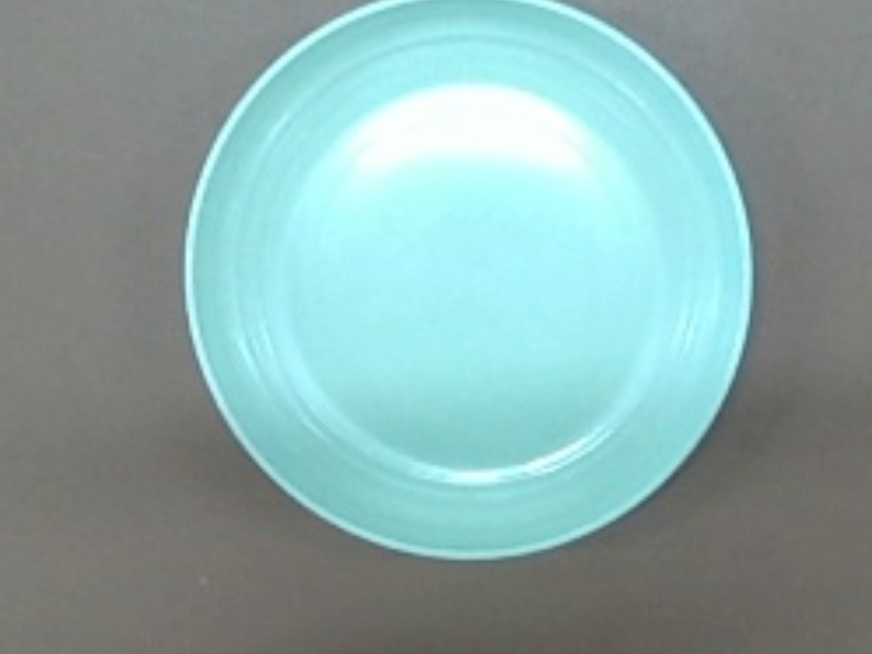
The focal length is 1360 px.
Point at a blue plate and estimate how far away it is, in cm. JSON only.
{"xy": [474, 232], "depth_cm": 48.6}
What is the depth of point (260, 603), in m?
0.529
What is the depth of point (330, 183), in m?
0.483
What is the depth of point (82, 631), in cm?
53.5
